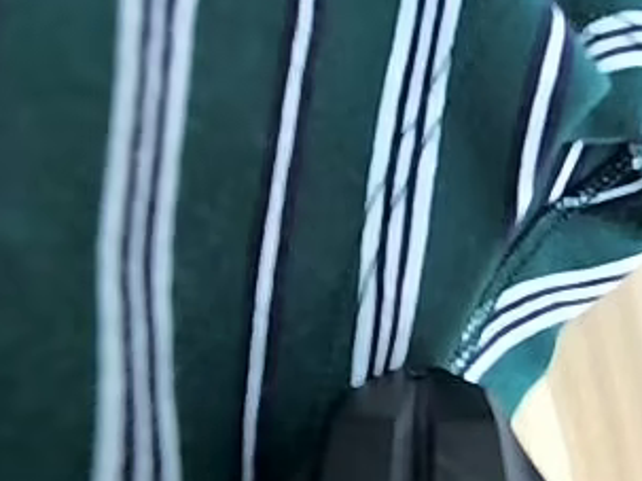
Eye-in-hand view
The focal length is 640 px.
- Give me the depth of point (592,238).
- 11.9 centimetres
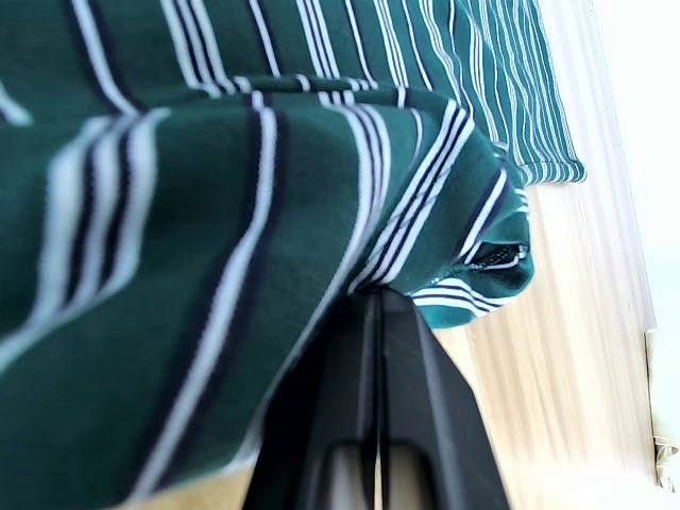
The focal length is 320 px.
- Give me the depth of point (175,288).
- 6.8 centimetres
